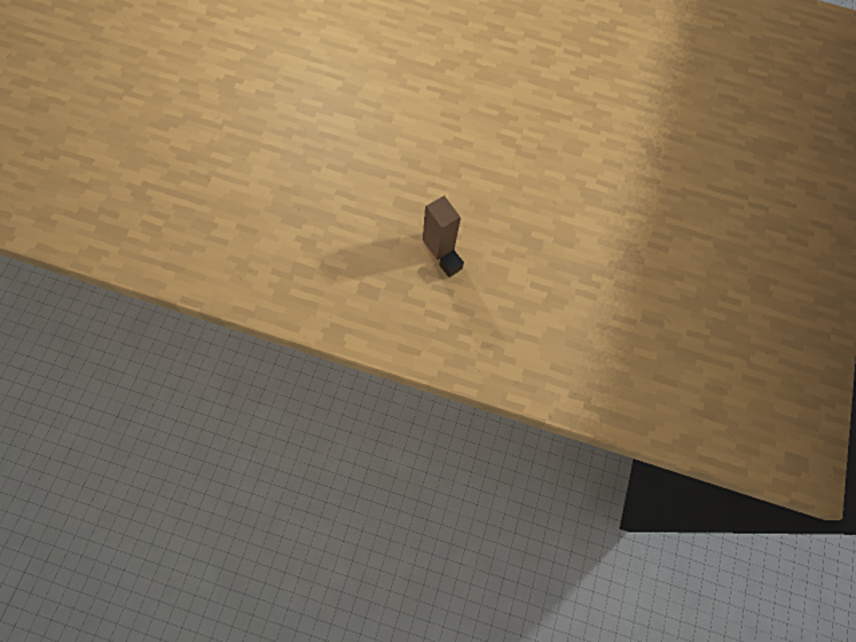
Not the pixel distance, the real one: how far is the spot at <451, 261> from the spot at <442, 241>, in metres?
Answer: 0.03m
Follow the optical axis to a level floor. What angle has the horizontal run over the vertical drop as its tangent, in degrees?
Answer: 19 deg
